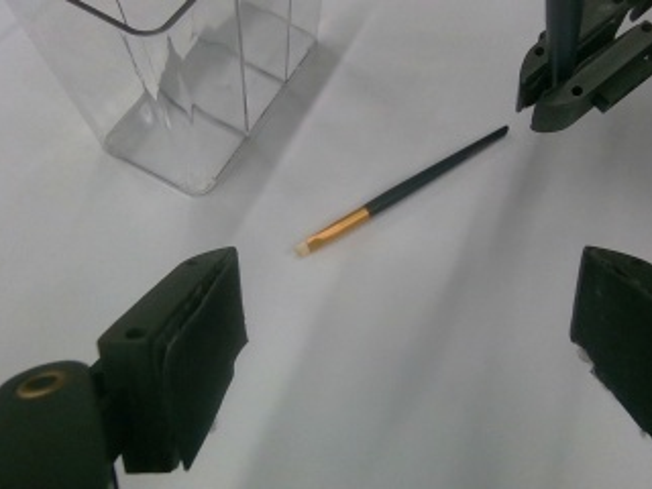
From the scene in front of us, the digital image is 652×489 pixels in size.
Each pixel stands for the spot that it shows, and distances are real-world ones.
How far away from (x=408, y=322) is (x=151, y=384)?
0.16 m

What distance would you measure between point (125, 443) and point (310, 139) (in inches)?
7.70

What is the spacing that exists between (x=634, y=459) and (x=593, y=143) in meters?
0.18

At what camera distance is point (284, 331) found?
0.20 metres

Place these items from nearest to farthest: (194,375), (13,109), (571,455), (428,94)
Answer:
(194,375) < (571,455) < (13,109) < (428,94)

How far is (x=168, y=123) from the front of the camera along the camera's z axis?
17.2cm

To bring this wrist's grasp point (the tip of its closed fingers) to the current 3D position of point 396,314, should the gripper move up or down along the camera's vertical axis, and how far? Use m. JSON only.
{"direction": "down", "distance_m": 0.026}

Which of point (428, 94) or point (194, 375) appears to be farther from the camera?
point (428, 94)

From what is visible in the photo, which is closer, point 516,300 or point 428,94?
point 516,300

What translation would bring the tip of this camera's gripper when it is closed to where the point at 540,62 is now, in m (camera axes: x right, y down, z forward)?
(0.048, -0.065, 0.020)

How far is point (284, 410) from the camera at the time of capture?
0.19 m

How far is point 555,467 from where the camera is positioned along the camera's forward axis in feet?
0.63

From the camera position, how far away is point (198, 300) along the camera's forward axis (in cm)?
7.9

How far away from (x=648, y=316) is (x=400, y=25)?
0.26m

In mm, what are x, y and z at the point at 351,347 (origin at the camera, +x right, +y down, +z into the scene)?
(12, 47, 204)

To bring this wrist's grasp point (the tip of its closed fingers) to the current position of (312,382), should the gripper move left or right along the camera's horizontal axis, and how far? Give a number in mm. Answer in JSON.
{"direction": "left", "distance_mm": 25}

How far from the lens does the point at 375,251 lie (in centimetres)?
22.2

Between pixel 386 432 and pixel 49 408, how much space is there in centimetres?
15.8

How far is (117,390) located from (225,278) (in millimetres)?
28

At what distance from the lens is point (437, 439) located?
192mm

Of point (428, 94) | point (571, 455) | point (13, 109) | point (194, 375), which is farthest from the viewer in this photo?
point (428, 94)

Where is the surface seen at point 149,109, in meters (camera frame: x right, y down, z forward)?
(-0.065, -0.050, 0.169)

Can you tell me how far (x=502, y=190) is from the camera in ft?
0.80

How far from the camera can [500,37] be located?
0.29 m

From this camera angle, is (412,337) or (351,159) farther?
(351,159)

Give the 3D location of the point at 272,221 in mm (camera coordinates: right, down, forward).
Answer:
(-26, -12, 223)

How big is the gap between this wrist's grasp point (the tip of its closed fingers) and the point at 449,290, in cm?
11.6
